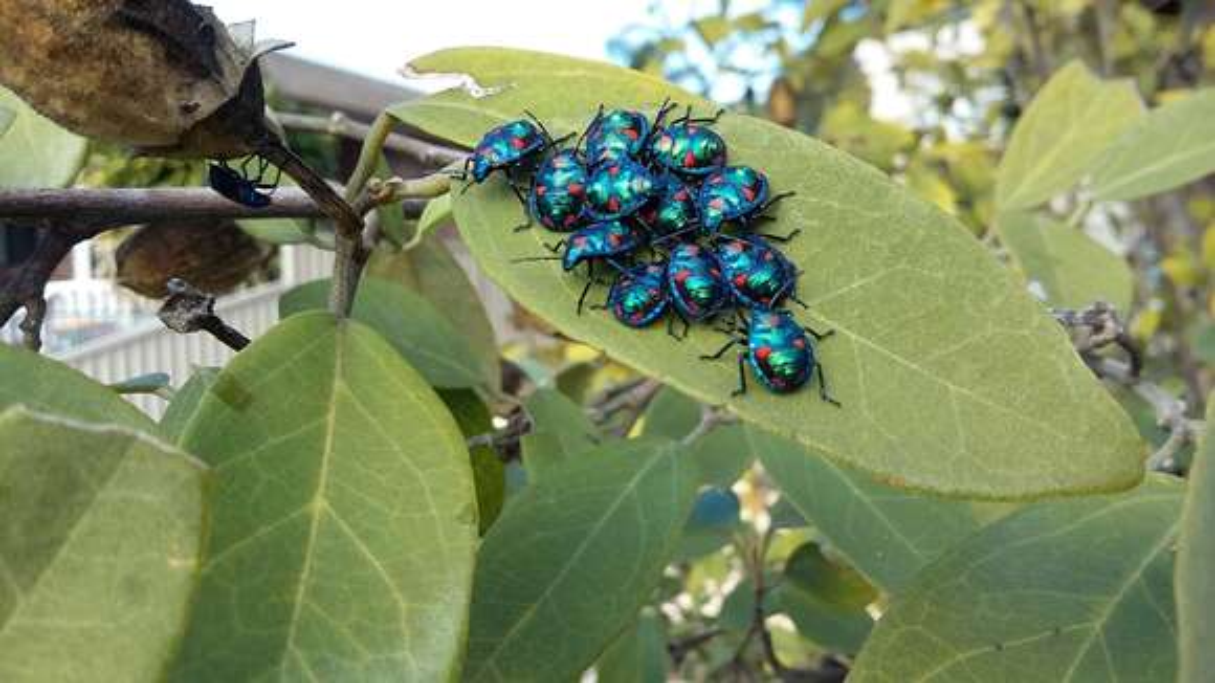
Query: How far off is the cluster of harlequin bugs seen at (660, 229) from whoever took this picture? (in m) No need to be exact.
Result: Maybe 0.22 m.
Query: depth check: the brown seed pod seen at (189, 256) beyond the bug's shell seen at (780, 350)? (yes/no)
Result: Yes.
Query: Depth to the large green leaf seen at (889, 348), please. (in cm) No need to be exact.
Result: Depth: 20 cm.
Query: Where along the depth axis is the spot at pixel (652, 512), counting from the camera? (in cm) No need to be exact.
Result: I'd say 25 cm.
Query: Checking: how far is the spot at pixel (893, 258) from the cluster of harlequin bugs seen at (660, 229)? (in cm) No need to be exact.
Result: Looks like 4 cm.
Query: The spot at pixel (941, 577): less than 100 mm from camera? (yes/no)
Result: No.
